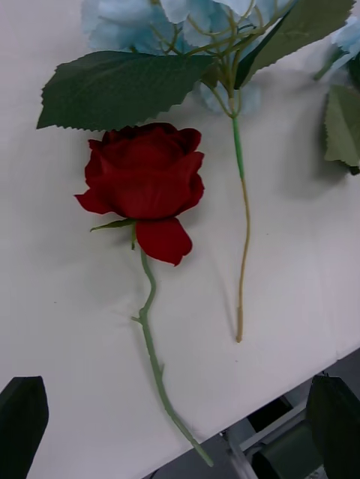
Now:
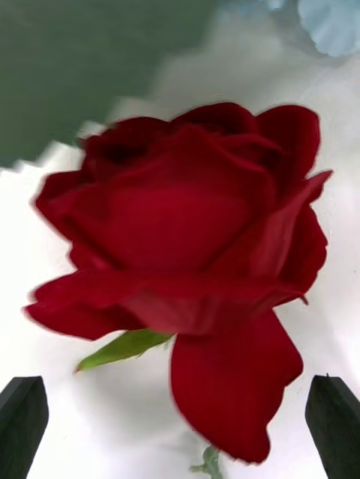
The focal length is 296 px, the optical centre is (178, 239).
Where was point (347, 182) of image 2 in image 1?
[218, 170]
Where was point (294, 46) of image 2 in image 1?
[197, 103]
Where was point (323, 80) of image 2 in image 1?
[210, 121]
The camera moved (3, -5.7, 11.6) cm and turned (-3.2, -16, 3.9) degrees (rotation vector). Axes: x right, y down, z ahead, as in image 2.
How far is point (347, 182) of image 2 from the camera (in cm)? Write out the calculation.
In image 1: (218, 170)
Lens distortion: small
Corrected for the turn = (218, 170) rotated by (3.2, 16, -3.9) degrees = (303, 140)
Shift in x = 303 − 347 = -44 px
Pixels from centre = 303 − 178 = 125 px
Depth = (focal length × move right − pixels from centre × move ahead) / shift = (296 × 3 − 125 × 11.6) / (-44) = (888 − 1450) / (-44) = -562 / (-44) = 12.8 cm
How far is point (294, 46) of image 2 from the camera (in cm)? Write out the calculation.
In image 1: (197, 103)
Lens distortion: too large to triangulate
Depth by eye ≈ 11.6 cm
